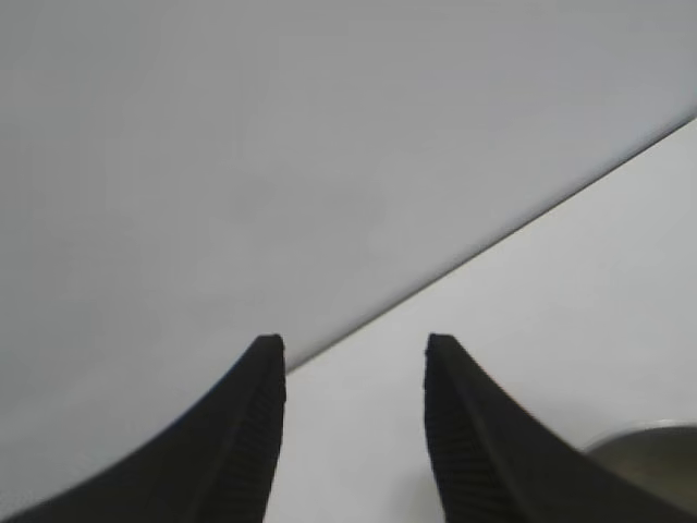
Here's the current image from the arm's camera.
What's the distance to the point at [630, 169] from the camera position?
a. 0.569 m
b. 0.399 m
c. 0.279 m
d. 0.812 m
a
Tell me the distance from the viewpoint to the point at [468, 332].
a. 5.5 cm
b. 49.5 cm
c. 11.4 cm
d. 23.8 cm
b
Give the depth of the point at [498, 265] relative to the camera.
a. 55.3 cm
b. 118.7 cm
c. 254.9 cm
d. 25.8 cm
a
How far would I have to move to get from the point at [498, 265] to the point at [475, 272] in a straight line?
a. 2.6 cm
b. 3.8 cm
a
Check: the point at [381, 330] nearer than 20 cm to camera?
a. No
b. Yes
a
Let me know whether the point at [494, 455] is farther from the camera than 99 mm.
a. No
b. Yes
a
